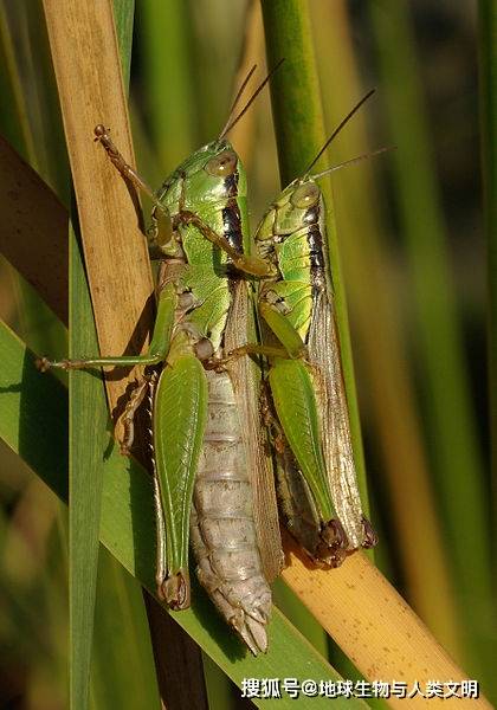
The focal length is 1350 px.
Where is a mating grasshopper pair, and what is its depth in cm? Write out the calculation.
Pixel: (230, 385)
Endpoints: (253, 68), (258, 650)
Size in pixels = √((258 - 253)² + (650 - 68)²) = 582 px
Actual size ≈ 3.8 cm
Distance = focal length · actual size / size in pixels = 1350 · 3.8 / 582 = 8.8 cm
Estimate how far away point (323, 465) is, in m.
0.088
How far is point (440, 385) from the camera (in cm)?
10.0
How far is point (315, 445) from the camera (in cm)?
8.8
